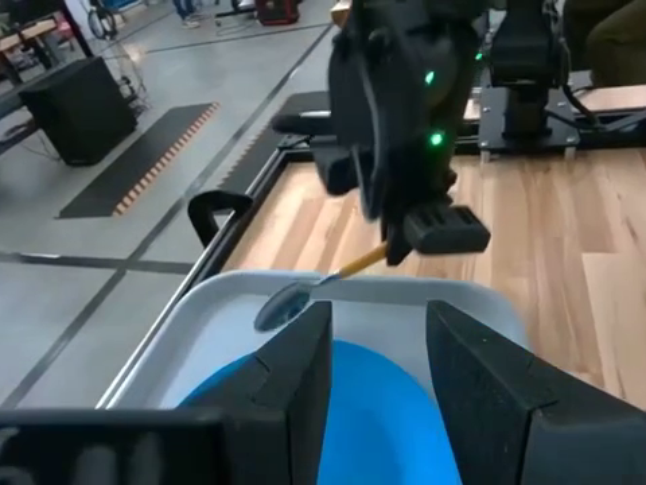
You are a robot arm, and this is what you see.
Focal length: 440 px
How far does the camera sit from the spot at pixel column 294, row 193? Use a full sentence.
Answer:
The spot at pixel column 294, row 193 is at a depth of 65.9 cm.
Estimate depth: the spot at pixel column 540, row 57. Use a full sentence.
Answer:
The z-distance from the camera to the spot at pixel column 540, row 57 is 49.1 cm.
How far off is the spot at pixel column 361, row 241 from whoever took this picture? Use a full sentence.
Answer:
Seen from the camera, the spot at pixel column 361, row 241 lies at a depth of 53.6 cm.
